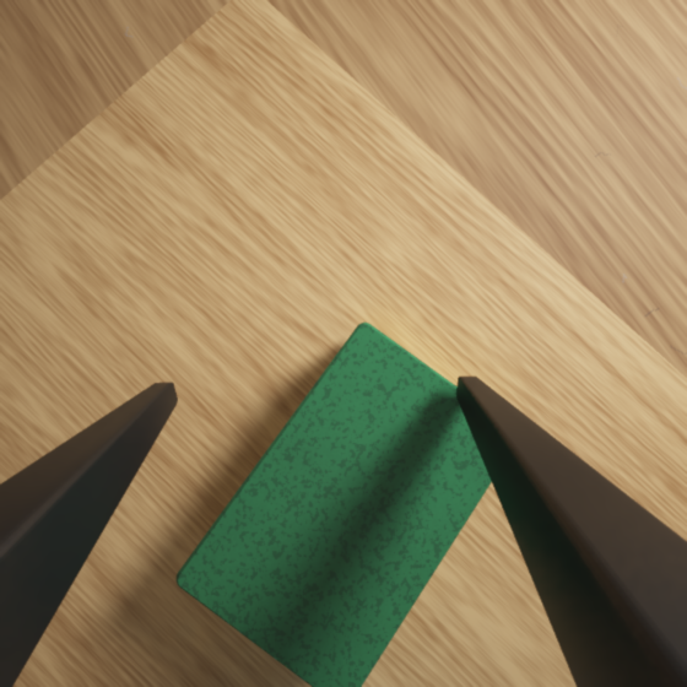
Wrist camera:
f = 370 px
need distance point (342, 20) to the sponge seen at (344, 514)
(Unit: cm)
=> 19.7 cm
What's the straight distance from point (493, 302) over to point (515, 264), in cm?
=> 1.9 cm
How far back from the lens is the sponge seen at (344, 514), in cm?
=> 11.3 cm
